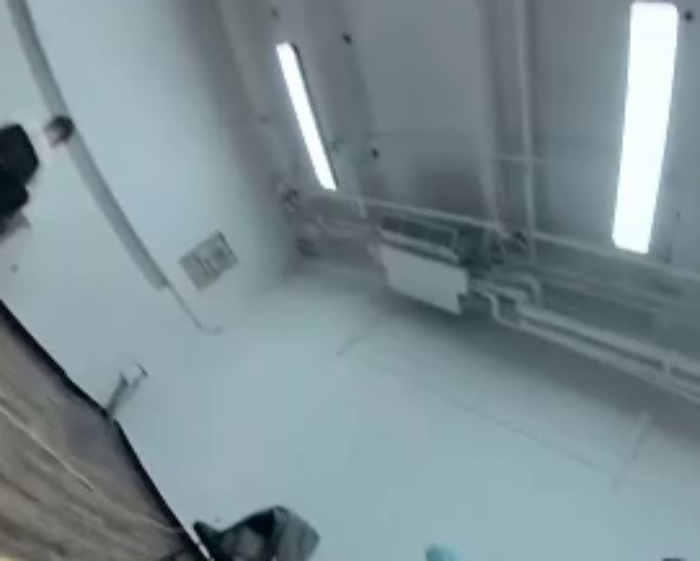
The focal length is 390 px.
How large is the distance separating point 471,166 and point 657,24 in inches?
86.13

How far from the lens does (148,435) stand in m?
4.132

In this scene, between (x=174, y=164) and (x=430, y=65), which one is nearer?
(x=430, y=65)

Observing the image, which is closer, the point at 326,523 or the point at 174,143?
the point at 326,523

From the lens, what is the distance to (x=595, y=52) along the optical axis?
2.194 m

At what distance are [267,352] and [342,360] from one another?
975mm

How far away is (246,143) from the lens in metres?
4.967

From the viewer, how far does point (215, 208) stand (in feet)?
16.218

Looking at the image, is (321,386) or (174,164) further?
(174,164)

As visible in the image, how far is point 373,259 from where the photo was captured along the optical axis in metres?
5.099

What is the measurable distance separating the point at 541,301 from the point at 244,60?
13.687ft

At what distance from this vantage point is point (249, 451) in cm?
346.0

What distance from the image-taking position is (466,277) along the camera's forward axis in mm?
3288

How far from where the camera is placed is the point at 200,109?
14.882 feet

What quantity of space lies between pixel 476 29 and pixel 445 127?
1002 millimetres

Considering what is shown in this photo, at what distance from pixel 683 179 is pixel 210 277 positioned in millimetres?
4985

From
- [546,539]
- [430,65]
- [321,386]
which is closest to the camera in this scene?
[546,539]

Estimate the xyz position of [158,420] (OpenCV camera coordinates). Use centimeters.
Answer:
(-216.8, 139.9, 426.6)

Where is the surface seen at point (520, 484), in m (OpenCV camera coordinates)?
(1.110, 1.418, 2.270)

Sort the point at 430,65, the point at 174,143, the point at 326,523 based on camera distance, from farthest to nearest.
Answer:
the point at 174,143, the point at 430,65, the point at 326,523

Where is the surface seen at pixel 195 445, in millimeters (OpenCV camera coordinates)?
(-1594, 1512, 3765)

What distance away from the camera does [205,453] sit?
3.637 metres

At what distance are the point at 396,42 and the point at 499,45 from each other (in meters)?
0.996
